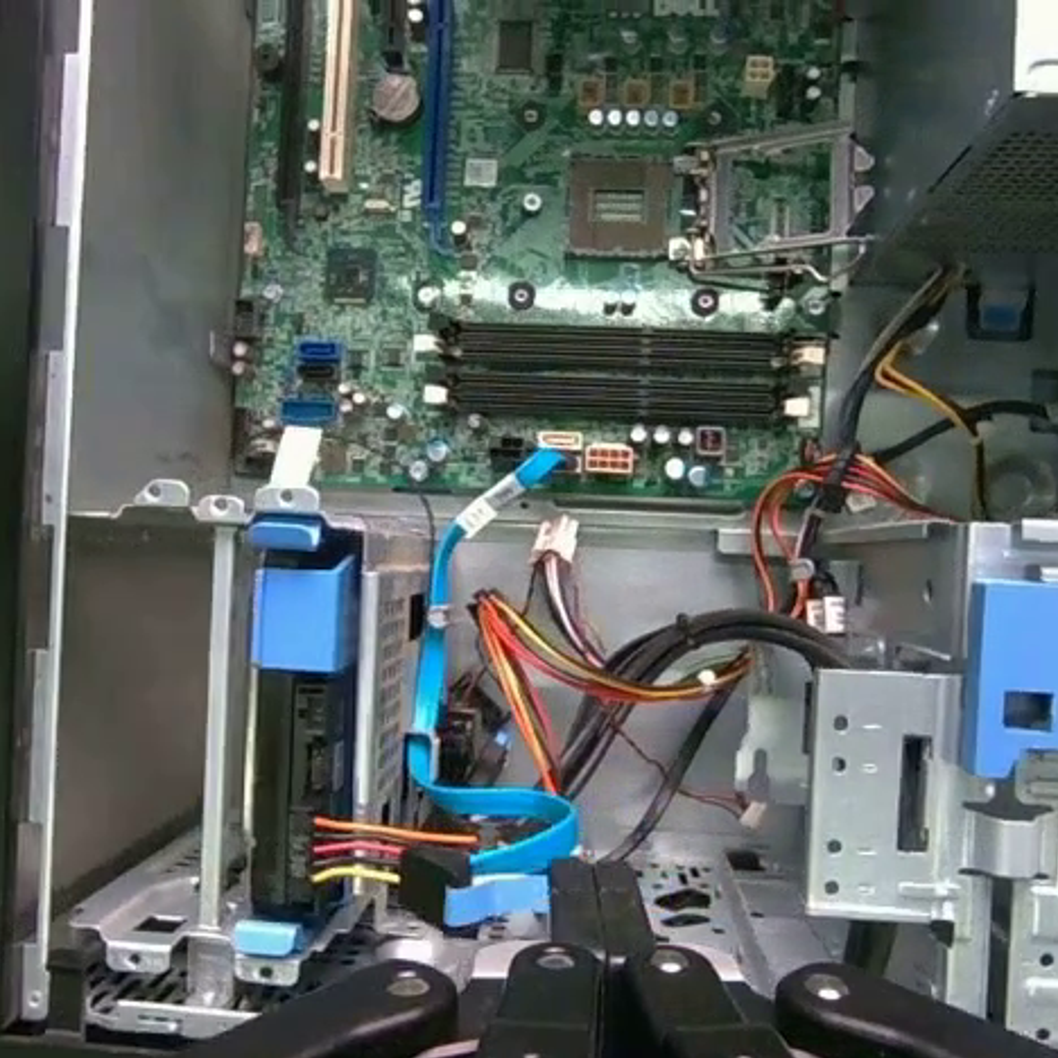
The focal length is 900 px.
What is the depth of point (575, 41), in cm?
36.7
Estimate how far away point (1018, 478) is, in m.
0.360
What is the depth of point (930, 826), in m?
0.214
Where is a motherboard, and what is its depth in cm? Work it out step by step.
Pixel: (550, 224)
Edge pixels: (244, 240), (852, 251)
Size in the image = √((852 − 244)² + (251 − 240)²) = 608 px
Actual size ≈ 24.4 cm
Distance from the camera = focal length × actual size / size in the image = 900 × 24.4 / 608 = 36.1 cm
